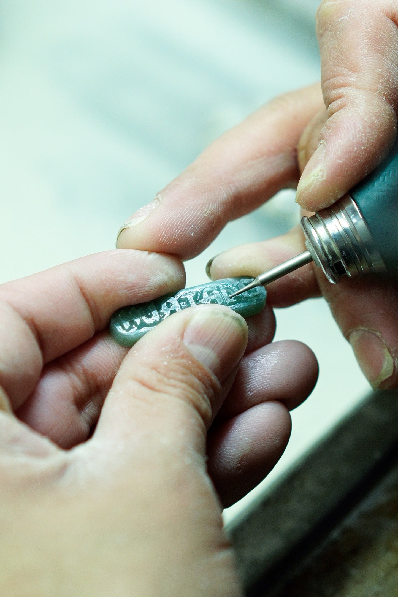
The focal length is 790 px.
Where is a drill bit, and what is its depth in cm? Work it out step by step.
Position in the image: (277, 272)
Edge pixels: (230, 296), (310, 255)
Size in pixels = √((310 - 230)² + (296 - 255)²) = 90 px
True size ≈ 2.1 cm
Distance = focal length × true size / size in pixels = 790 × 2.1 / 90 = 18.4 cm
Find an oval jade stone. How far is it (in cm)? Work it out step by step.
Position in the image: (182, 300)
Edge pixels: (110, 326), (263, 288)
Size in pixels = √((263 - 110)² + (326 - 288)²) = 158 px
True size ≈ 3.6 cm
Distance = focal length × true size / size in pixels = 790 × 3.6 / 158 = 18.0 cm
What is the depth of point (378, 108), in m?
0.175
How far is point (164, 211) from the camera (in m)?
0.192
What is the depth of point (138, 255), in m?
0.186
